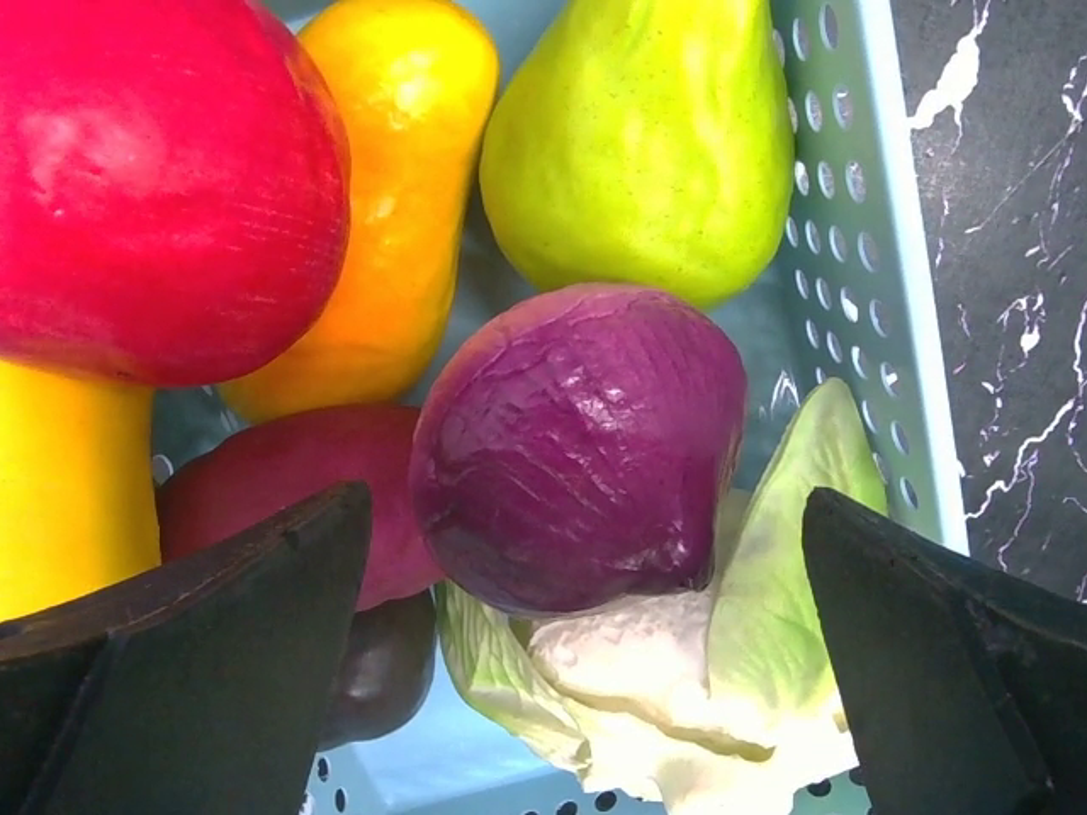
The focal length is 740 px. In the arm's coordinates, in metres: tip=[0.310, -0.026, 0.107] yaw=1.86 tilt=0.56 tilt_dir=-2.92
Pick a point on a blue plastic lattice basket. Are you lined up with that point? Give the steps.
Blue plastic lattice basket: at (834, 318)
Going straight down, the gripper lands at: (583, 501)
Gap right in the picture ~ 0.064 m
Gap up in the picture ~ 0.030 m
Picture right, in the arm's axes = (cos(yaw), sin(yaw)) = (cos(1.86), sin(1.86)) = (-0.285, 0.958)
Picture up, in the arm's axes = (-sin(yaw), cos(yaw)) = (-0.958, -0.285)
Move = gap right * picture right + gap up * picture up = 0.064 * (-0.285, 0.958) + 0.030 * (-0.958, -0.285) = (-0.047, 0.053) m
New position = tip + move = (0.310, -0.026) + (-0.047, 0.053) = (0.263, 0.027) m
Length of the move = sqrt((-0.047)**2 + 0.053**2) = 0.071 m
Lined up (within 0.02 m)? 0.071 >= 0.02, so no
